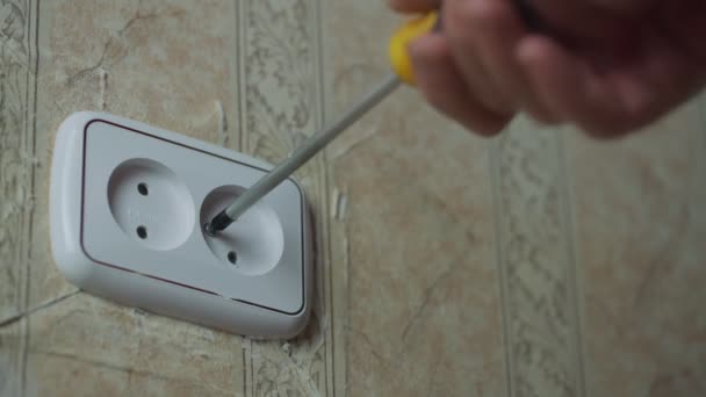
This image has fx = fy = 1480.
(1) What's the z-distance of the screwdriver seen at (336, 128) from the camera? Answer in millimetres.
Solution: 572 millimeters.
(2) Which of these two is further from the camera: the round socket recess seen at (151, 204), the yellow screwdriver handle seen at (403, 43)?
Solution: The round socket recess.
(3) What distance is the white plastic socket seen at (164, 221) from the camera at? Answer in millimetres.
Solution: 609 millimeters.
